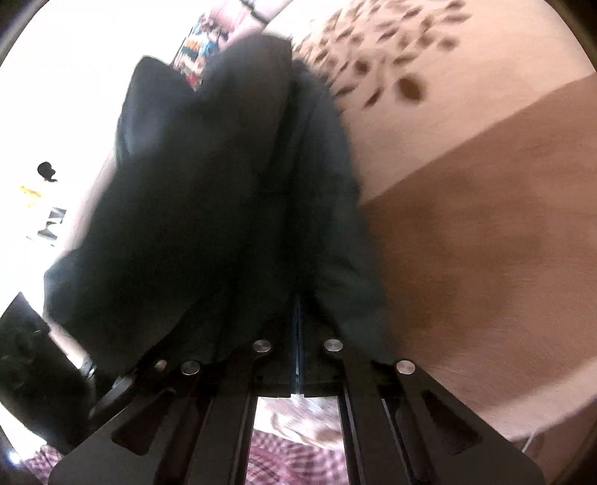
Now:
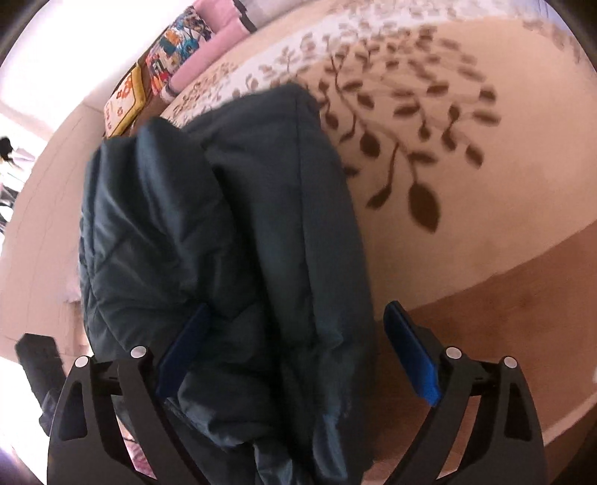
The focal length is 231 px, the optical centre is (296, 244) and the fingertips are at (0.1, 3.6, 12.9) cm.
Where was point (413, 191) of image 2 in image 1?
[400, 83]
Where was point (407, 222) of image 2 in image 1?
[398, 105]
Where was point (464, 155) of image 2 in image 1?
[440, 46]
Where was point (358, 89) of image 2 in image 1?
[350, 34]
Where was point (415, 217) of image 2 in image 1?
[404, 99]
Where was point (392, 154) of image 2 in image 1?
[380, 66]
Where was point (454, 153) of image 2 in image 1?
[431, 47]
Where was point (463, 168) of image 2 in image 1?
[440, 54]
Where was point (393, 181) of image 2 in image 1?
[384, 82]
